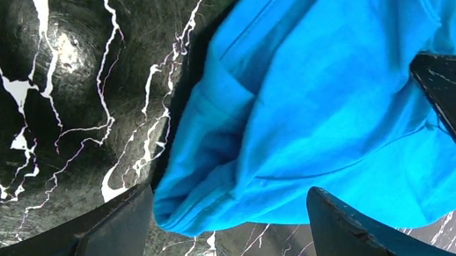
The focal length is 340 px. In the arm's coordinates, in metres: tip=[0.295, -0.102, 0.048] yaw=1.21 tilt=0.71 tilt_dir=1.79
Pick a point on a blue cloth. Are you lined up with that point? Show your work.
Blue cloth: at (305, 101)
Where the gripper would land, going straight down: (194, 164)
Offset right in the image ≈ 0.069 m
Offset up in the image ≈ 0.019 m
Image right, in the arm's axes = (cos(yaw), sin(yaw)) = (cos(1.21), sin(1.21)) = (0.353, 0.936)
Image up, in the arm's axes = (-sin(yaw), cos(yaw)) = (-0.936, 0.353)
Move = offset right * image right + offset up * image up = 0.069 * (0.353, 0.936) + 0.019 * (-0.936, 0.353) = (0.007, 0.071) m
Target = tip + move = (0.295, -0.102) + (0.007, 0.071) = (0.302, -0.031) m
Distance to move = sqrt(0.007^2 + 0.071^2) = 0.071 m
Lined up (within 0.02 m)? 0.071 >= 0.02, so no
